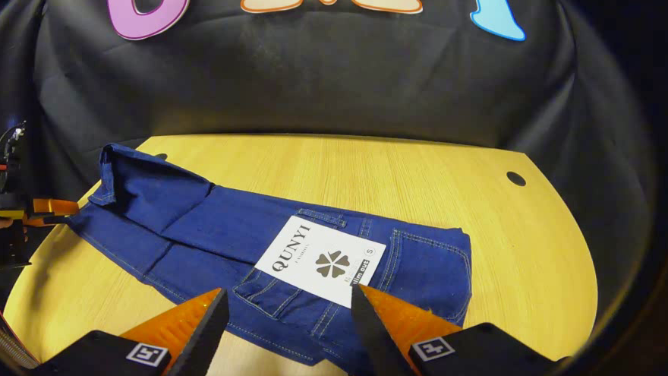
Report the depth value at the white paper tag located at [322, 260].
Approx. 26.0 centimeters.
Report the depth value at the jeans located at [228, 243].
Approx. 30.6 centimeters.
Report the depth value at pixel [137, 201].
Approx. 31.3 centimeters.
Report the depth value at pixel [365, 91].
Approx. 51.0 centimeters.
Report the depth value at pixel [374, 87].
Approx. 50.2 centimeters.
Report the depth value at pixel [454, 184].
Approx. 44.8 centimeters.
